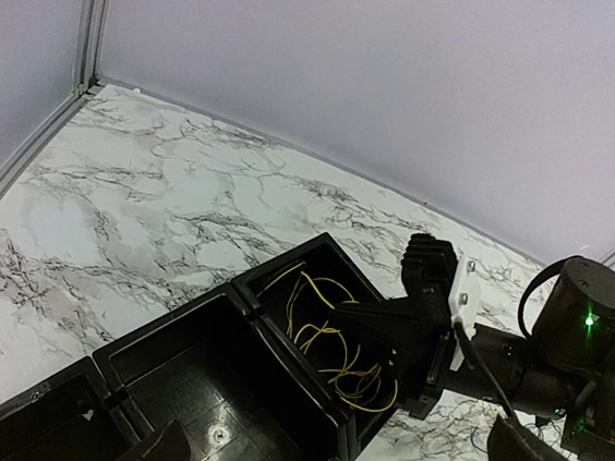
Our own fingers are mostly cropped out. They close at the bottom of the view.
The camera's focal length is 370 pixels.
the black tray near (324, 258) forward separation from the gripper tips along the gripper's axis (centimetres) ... 26.3
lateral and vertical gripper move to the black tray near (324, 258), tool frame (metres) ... 0.012 to the left, 0.065 down
